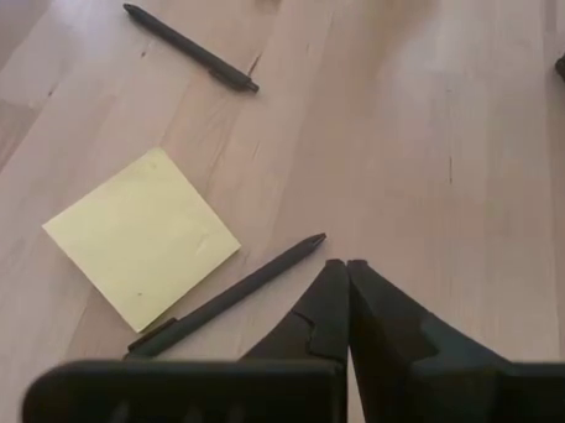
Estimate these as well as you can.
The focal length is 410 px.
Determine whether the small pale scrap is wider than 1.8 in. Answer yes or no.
Yes.
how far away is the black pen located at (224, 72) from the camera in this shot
Around 12.3 in.
